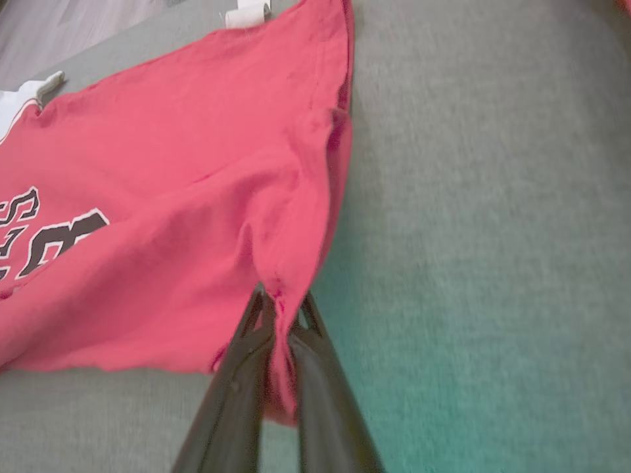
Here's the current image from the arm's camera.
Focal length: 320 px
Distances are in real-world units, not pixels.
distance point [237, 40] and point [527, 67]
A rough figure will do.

17 cm

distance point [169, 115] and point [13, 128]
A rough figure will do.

19 cm

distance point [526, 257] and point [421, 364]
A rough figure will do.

6 cm

